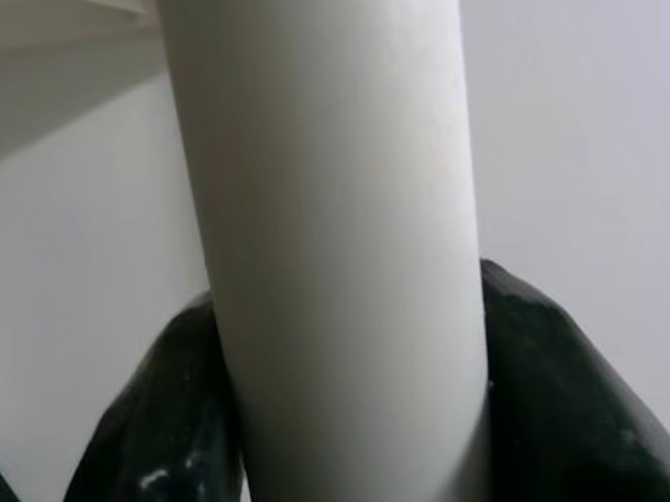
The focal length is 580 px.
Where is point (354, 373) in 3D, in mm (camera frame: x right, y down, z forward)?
(2, 13, 63)

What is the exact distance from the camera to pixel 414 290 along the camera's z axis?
63 millimetres

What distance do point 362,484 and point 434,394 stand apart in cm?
1.3

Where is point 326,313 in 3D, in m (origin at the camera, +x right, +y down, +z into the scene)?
(-0.001, 0.007, 0.062)

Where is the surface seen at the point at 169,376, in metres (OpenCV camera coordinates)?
(-0.020, 0.015, 0.067)

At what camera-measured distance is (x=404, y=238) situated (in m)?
0.062

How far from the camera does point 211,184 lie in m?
0.064

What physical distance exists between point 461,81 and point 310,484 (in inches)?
1.96

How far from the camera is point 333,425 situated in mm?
65

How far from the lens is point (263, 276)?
0.063 metres

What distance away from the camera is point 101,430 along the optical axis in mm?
65

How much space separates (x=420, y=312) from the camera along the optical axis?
0.063m

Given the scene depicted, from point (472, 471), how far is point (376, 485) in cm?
1.2

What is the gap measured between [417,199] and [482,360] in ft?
0.071

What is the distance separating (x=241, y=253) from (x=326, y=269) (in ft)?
0.034

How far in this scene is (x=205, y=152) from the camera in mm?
64

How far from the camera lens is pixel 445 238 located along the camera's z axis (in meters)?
0.065
